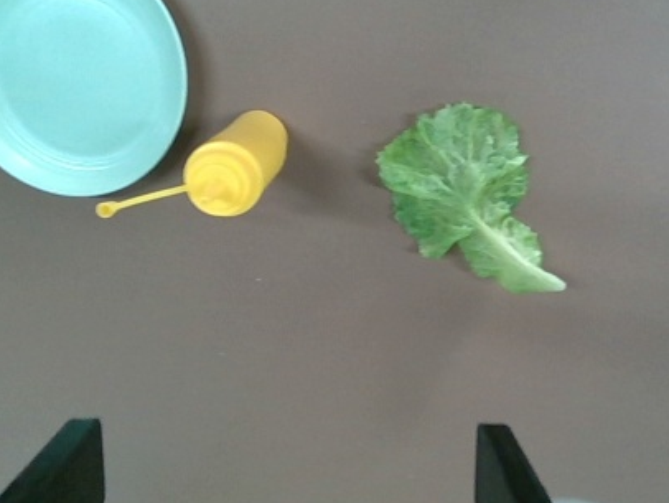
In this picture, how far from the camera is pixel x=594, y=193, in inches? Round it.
I'd say 20 inches.
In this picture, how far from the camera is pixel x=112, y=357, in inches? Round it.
I'd say 24 inches.
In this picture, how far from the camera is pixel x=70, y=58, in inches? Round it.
I'd say 20 inches.
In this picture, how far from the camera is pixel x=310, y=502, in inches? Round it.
I'd say 25 inches.
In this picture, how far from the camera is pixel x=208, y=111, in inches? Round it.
I'd say 20 inches.
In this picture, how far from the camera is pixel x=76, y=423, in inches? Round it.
I'd say 6 inches.
